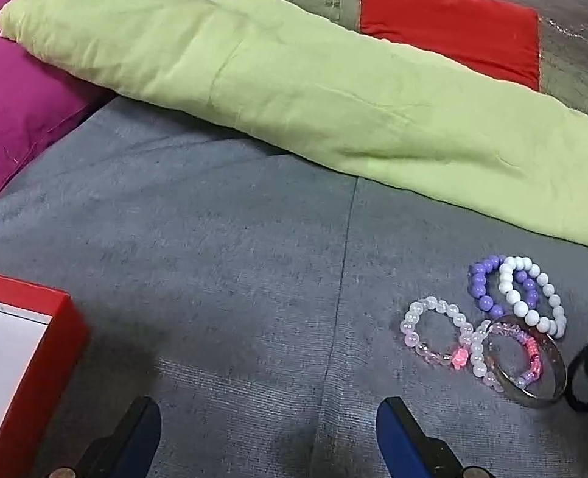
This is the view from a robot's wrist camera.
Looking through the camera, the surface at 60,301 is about 141 mm away.
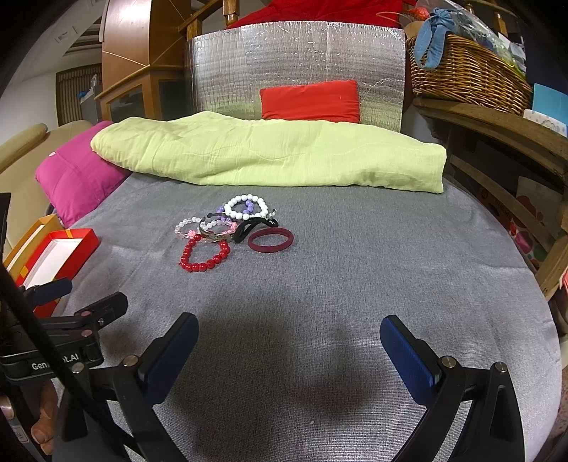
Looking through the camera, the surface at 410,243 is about 257 mm away.
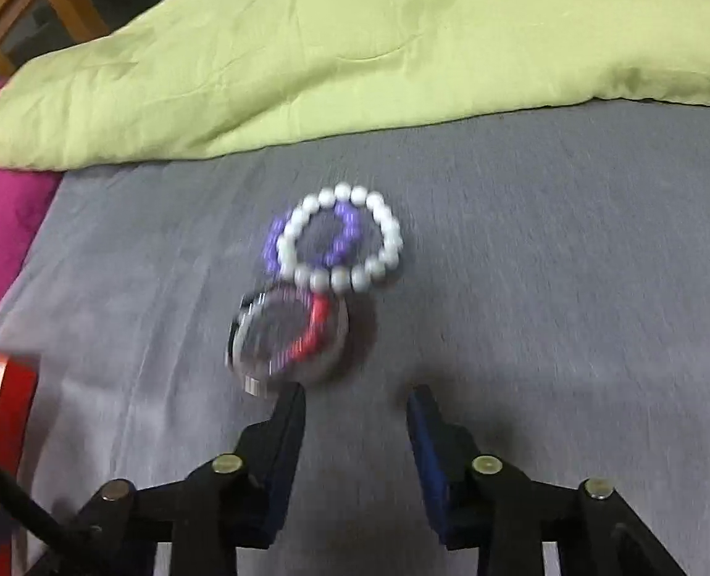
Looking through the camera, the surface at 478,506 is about 72 mm away.
